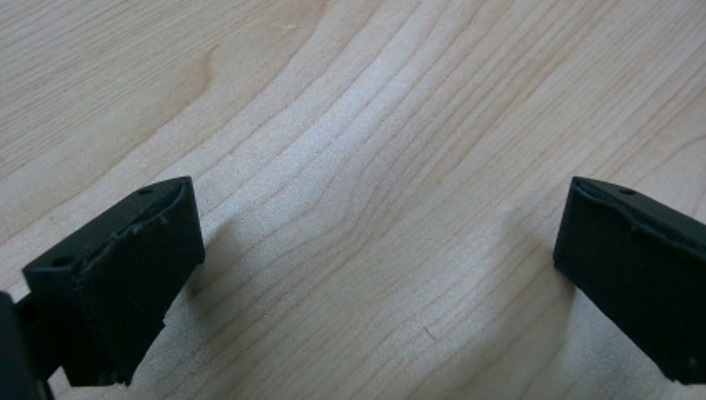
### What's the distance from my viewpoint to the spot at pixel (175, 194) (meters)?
About 0.074 metres

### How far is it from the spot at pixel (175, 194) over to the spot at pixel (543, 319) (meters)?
About 0.091 metres

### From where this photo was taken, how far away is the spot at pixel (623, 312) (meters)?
About 0.069 metres

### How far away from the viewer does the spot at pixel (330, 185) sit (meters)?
About 0.102 metres

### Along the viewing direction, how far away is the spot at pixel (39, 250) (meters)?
About 0.093 metres

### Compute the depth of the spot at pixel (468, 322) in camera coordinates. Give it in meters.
About 0.089 metres

